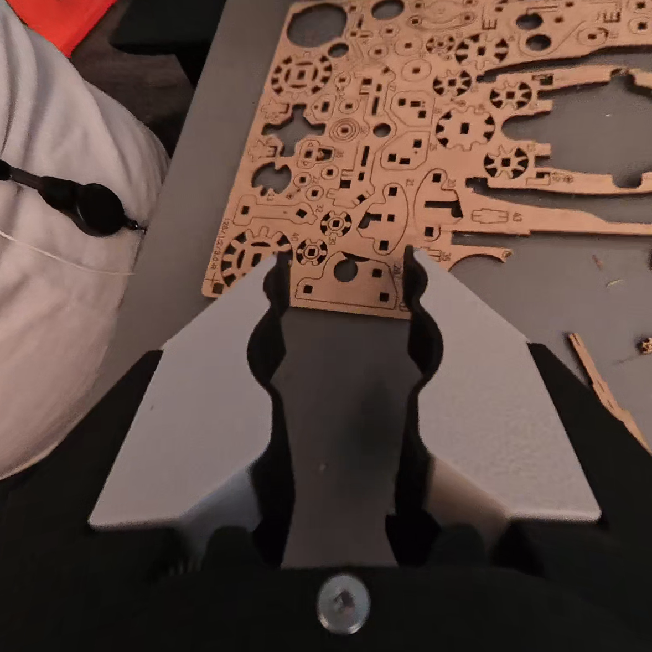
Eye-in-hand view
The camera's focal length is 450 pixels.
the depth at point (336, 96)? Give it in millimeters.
196mm.
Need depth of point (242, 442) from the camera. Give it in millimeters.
76mm.
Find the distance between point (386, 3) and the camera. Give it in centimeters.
20.8cm.
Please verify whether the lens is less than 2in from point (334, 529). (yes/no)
No.
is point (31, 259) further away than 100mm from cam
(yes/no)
Yes.
